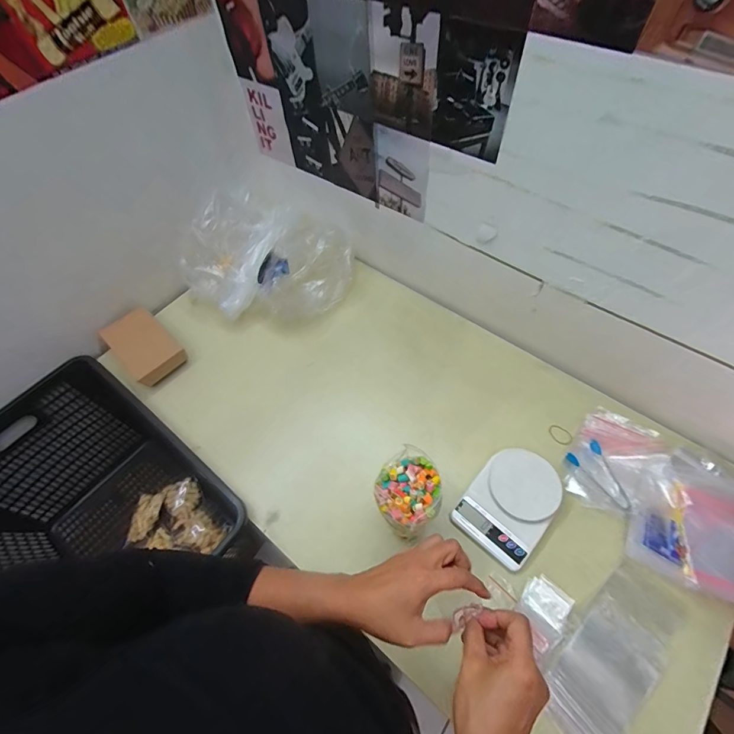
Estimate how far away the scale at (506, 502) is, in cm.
63.1
